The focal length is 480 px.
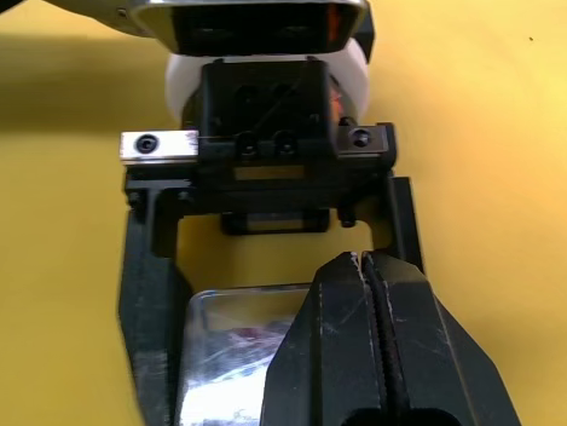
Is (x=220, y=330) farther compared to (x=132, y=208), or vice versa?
(x=132, y=208)

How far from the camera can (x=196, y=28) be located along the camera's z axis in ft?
0.272

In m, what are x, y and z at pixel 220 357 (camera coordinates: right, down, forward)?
(-0.013, 0.030, 0.098)

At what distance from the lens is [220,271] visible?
14.6cm

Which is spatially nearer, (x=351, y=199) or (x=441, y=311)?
(x=441, y=311)

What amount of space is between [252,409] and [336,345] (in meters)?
0.035

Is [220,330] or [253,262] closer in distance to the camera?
[220,330]

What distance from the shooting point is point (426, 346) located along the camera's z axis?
0.208 feet

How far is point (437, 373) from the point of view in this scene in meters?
0.060

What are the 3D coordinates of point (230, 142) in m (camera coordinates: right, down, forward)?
(-0.013, -0.017, 0.117)

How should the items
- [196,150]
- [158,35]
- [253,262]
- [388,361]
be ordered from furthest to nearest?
[253,262] → [196,150] → [158,35] → [388,361]

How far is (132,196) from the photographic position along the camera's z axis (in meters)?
0.124

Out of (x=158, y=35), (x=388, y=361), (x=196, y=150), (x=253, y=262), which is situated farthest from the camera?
(x=253, y=262)

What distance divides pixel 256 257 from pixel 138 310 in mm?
46

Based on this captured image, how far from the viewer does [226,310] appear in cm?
10.5

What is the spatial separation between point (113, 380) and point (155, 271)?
0.032 meters

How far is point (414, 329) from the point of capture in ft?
0.216

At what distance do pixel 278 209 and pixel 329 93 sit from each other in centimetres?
4.0

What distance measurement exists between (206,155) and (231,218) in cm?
3.8

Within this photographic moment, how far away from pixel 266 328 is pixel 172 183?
4.7 cm

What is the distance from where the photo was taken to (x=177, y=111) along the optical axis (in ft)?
0.497

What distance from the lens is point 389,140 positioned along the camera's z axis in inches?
4.85

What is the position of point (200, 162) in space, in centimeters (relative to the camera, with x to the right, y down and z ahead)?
(-2.0, -1.2, 11.9)
